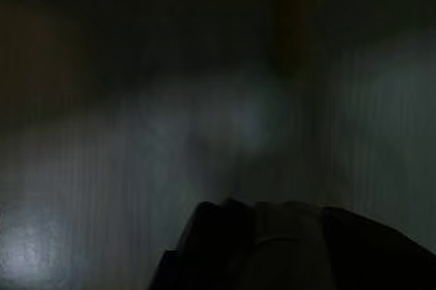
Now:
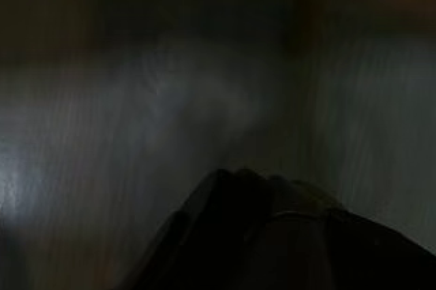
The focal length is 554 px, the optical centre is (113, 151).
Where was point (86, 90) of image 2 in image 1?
[89, 140]
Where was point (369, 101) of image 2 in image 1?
[369, 109]
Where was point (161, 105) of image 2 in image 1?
[164, 144]
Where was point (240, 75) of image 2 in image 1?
[236, 103]
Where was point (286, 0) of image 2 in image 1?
[269, 25]
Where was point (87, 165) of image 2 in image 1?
[101, 213]
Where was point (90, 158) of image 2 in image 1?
[102, 206]
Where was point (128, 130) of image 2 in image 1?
[136, 172]
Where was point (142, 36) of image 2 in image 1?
[135, 80]
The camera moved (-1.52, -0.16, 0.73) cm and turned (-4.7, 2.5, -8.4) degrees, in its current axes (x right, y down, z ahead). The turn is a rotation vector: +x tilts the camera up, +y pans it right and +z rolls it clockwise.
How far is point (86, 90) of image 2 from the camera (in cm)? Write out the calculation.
Same point in image 1: (89, 140)
Lens distortion: small
With the camera's turn undone = (89, 140) rotated by (4.7, -2.5, 8.4) degrees = (70, 89)
Disparity in x = 70 − 86 = -16 px
Pixels from centre = 70 − 113 = -43 px
Depth = (focal length × move right − pixels from centre × move ahead) / disparity = (554 × (-1.52) − (-43) × 0.73) / (-16) = (-842.08 − (-31.39)) / (-16) = -810.69 / (-16) = 50.7 cm
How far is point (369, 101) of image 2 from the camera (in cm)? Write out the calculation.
Same point in image 1: (369, 109)
Lens distortion: small
With the camera's turn undone = (369, 109) rotated by (4.7, -2.5, 8.4) degrees = (349, 100)
Disparity in x = 349 − 369 = -20 px
Pixels from centre = 349 − 113 = 236 px
Depth = (focal length × move right − pixels from centre × move ahead) / disparity = (554 × (-1.52) − 236 × 0.73) / (-20) = (-842.08 − 172.28) / (-20) = -1014.36 / (-20) = 50.7 cm
